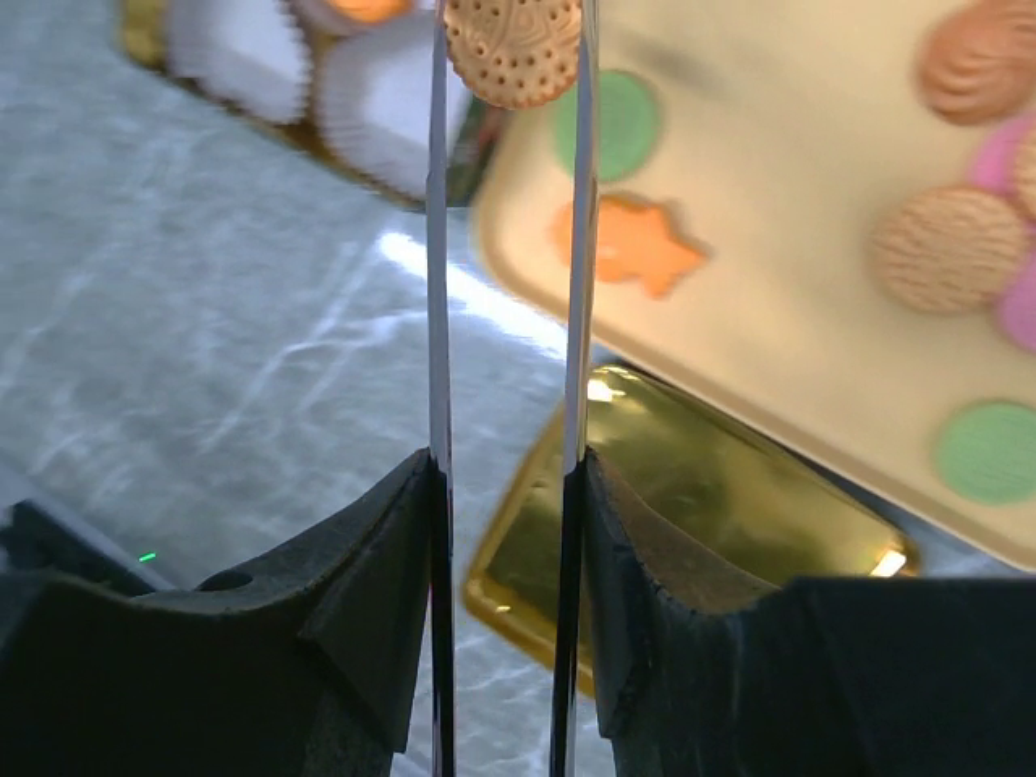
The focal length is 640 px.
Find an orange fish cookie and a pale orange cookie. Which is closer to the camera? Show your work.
Orange fish cookie: pixel (638, 246), depth ~ 26.9 cm
Pale orange cookie: pixel (951, 250), depth ~ 23.3 cm
Depths: 23.3 < 26.9
Answer: pale orange cookie
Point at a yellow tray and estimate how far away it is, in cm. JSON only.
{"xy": [800, 133], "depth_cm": 25.0}
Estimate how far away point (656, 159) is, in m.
0.269
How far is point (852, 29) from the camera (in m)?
0.235
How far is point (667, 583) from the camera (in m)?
0.073
